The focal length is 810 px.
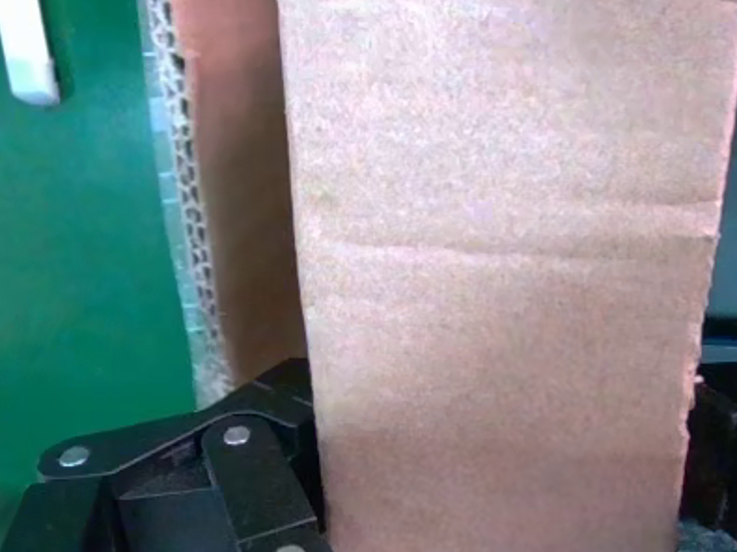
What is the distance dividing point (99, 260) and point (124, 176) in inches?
4.68

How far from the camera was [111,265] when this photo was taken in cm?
97.2

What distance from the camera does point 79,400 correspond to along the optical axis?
1091mm

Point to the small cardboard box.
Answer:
(510, 293)

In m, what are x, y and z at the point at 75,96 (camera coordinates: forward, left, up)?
(0.888, 0.303, 0.188)

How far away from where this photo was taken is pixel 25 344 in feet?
3.544

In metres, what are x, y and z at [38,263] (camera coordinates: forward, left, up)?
(1.009, 0.390, 0.013)

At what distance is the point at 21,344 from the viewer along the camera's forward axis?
108.2 cm

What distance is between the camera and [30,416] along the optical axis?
1139mm

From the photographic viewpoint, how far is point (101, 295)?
3.276ft

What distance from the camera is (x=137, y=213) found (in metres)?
0.928

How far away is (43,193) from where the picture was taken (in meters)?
0.959
